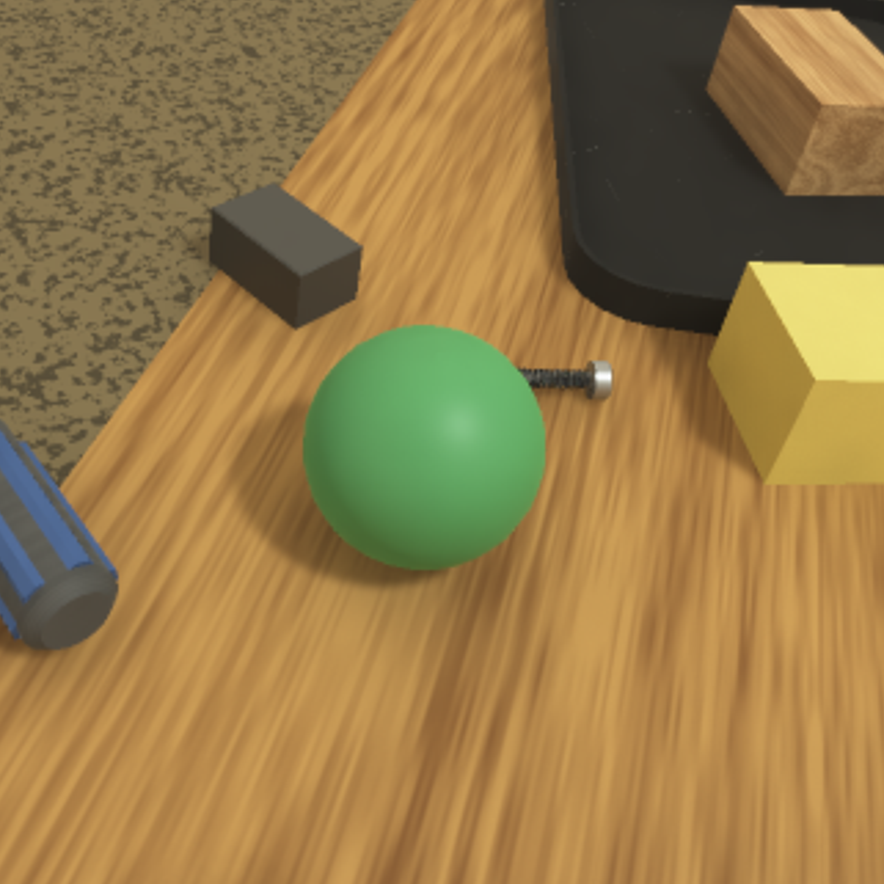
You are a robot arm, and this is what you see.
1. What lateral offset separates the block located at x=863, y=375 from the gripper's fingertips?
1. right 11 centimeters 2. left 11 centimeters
1
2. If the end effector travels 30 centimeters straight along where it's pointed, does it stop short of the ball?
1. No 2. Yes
1
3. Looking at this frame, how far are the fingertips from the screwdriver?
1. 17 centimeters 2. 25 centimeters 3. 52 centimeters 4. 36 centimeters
1
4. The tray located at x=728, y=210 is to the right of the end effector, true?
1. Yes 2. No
1
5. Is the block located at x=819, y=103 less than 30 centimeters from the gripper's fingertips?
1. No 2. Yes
1
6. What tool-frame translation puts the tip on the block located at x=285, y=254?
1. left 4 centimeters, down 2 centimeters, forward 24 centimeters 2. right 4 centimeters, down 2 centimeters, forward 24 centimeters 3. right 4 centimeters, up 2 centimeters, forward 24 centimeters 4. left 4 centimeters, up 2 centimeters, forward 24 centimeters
4
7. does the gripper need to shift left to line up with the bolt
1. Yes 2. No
2
